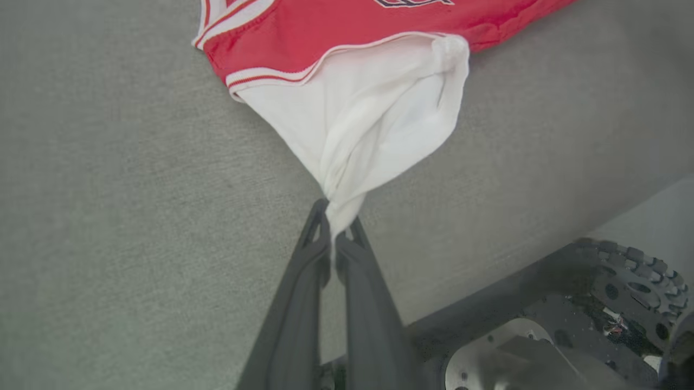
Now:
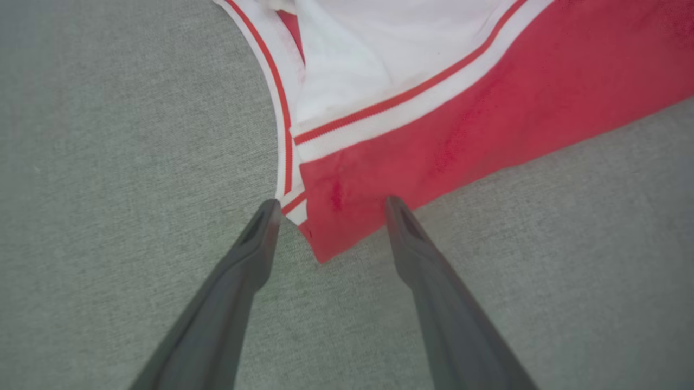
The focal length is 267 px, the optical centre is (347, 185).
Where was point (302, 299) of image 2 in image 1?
[236, 162]
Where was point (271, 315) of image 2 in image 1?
[214, 173]
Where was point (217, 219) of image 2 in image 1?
[178, 114]
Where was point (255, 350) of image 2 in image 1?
[201, 196]
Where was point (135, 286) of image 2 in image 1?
[113, 159]
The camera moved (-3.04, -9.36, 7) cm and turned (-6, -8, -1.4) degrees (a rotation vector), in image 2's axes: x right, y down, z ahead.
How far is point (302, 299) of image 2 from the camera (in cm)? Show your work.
Same point in image 1: (236, 162)
Lens distortion: small
With the camera's turn undone = (236, 162) rotated by (6, 8, 1.4) degrees = (277, 133)
Parallax in y = 133 − 299 = -166 px
Pixels from centre = 133 − 185 = -52 px
Depth = (focal length × move down − pixels from centre × move ahead) ÷ parallax = (267 × (-9.36) − (-52) × 7) ÷ (-166) = (-2499.12 − (-364)) ÷ (-166) = -2135.12 ÷ (-166) = 12.9 cm
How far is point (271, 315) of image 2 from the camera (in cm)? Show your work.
Same point in image 1: (214, 173)
Lens distortion: small
With the camera's turn undone = (214, 173) rotated by (6, 8, 1.4) degrees = (257, 144)
Parallax in y = 144 − 315 = -171 px
Pixels from centre = 144 − 185 = -41 px
Depth = (focal length × move down − pixels from centre × move ahead) ÷ parallax = (267 × (-9.36) − (-41) × 7) ÷ (-171) = (-2499.12 − (-287)) ÷ (-171) = -2212.12 ÷ (-171) = 12.9 cm
